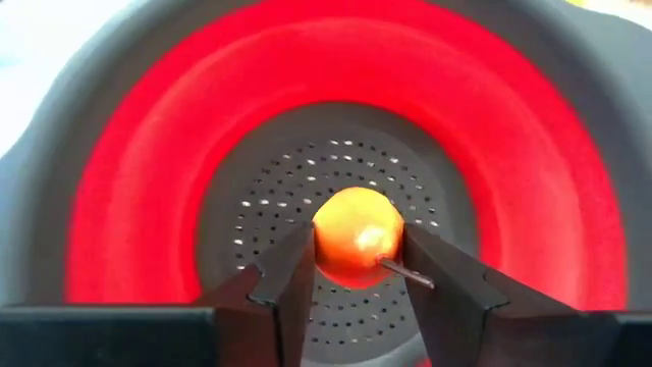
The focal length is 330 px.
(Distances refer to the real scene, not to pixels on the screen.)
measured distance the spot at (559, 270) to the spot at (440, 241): 3 inches
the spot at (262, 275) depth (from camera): 3 inches
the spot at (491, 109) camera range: 5 inches
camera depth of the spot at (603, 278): 4 inches
